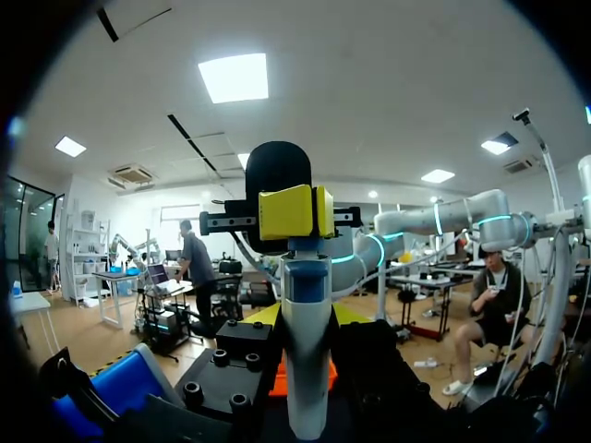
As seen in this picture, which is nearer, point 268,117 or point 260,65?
point 260,65

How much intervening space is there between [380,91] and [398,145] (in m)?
1.238

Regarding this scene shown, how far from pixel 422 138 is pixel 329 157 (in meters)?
1.554

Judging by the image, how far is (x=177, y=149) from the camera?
2.313m

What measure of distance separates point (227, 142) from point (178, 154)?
89.5 cm

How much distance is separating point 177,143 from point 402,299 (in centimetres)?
483.8

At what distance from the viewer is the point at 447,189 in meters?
4.304

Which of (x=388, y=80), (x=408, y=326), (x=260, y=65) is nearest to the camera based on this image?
(x=260, y=65)

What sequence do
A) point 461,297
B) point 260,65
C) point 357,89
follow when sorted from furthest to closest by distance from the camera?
point 461,297, point 357,89, point 260,65

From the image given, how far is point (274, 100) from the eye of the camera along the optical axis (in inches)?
66.42

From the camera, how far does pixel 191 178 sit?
3502 millimetres

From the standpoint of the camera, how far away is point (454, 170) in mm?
3084

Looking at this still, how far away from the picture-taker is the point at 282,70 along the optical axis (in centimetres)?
127.9

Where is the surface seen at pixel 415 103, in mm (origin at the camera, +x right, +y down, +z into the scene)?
(1215, -1404, 1571)

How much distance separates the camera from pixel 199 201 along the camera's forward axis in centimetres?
481.5

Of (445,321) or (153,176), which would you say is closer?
(445,321)

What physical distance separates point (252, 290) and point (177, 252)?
138.57 inches

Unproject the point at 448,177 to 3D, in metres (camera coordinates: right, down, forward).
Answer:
(3.281, -1.221, 3.493)

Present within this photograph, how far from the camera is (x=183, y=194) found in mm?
4047

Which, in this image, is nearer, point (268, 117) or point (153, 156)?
point (268, 117)

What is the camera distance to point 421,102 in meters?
1.526

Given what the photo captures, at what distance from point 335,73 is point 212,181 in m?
3.224

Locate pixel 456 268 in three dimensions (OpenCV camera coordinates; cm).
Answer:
(252.6, 62.0, 250.8)
